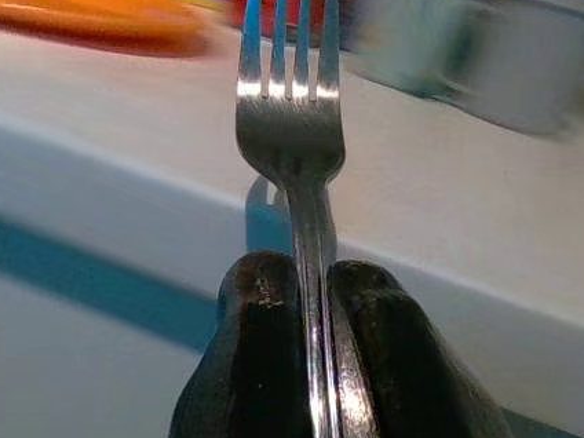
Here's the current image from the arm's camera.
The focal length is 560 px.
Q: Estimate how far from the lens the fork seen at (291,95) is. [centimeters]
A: It's roughly 13.8 centimeters from the lens.
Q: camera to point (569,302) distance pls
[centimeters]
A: About 14.6 centimeters.
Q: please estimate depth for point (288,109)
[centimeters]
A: Looks like 13.6 centimeters.
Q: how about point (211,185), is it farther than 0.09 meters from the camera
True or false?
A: true
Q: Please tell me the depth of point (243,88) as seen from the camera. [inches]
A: Maybe 5.5 inches.
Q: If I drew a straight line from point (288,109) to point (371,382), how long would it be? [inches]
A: The distance is about 3.3 inches.
